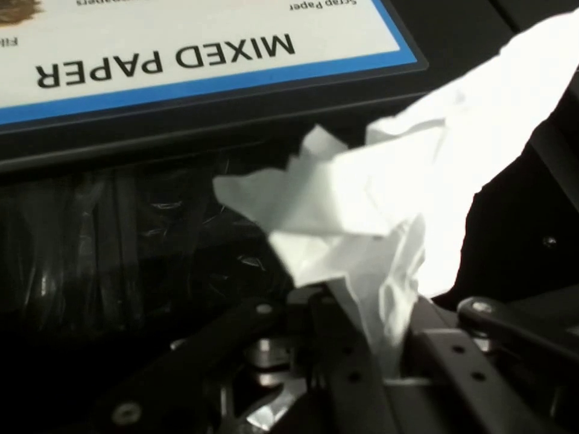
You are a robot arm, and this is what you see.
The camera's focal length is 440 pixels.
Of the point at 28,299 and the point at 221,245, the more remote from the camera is the point at 221,245.
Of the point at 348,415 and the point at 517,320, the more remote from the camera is the point at 517,320.
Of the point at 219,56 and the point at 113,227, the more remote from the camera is the point at 113,227.
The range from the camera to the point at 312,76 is 26.2 cm.
